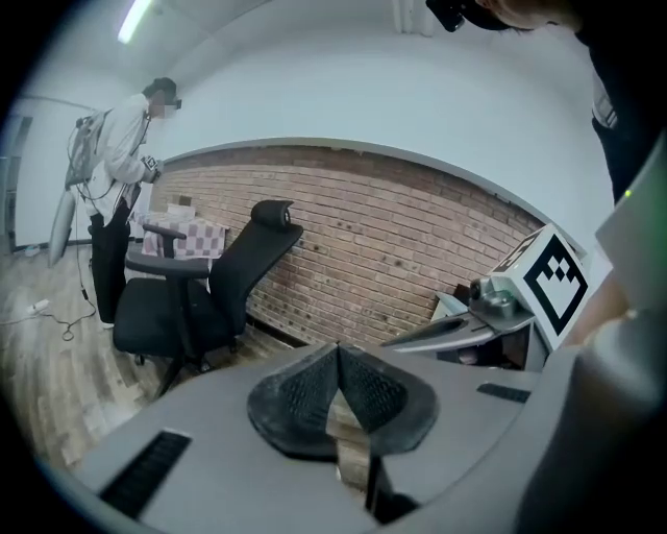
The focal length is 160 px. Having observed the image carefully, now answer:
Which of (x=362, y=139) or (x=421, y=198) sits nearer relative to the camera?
(x=362, y=139)

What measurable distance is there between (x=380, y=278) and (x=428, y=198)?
21.47 inches

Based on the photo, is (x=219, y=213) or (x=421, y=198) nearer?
(x=421, y=198)

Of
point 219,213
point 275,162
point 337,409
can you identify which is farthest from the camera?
point 219,213

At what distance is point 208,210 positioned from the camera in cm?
122.2

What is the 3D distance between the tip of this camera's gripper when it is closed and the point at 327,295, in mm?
907

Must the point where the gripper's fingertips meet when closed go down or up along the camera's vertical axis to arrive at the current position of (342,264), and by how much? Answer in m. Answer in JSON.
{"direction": "up", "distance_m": 0.055}

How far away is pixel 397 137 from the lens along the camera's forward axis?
0.662 metres

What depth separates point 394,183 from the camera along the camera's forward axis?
0.823 meters

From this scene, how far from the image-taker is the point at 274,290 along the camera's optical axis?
110.6 cm

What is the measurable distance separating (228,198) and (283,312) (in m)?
1.059

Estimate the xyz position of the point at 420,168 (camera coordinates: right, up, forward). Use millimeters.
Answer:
(499, 562, 771)

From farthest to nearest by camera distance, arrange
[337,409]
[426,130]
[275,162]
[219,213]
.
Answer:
[219,213]
[275,162]
[337,409]
[426,130]

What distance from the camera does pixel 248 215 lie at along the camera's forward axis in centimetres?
110.0

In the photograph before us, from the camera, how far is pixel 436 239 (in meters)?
0.802

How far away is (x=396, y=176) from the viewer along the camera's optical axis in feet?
2.672

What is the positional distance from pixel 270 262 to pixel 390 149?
32.78 inches

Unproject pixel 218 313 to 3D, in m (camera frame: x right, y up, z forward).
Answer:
(-0.561, -0.235, 0.641)

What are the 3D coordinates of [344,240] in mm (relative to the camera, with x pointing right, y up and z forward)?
(57, 146, 937)

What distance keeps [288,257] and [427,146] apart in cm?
105.7

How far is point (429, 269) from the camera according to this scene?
0.829 meters

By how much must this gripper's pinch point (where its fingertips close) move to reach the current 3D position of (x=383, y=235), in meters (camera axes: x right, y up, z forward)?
(0.268, 0.223, 0.768)

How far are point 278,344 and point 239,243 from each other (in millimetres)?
796

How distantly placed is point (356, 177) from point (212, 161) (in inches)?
58.37

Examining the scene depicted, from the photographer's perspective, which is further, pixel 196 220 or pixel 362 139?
pixel 196 220

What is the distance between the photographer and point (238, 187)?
1.104 metres

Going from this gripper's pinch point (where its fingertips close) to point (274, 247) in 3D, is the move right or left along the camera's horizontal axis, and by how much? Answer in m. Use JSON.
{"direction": "left", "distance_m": 0.291}
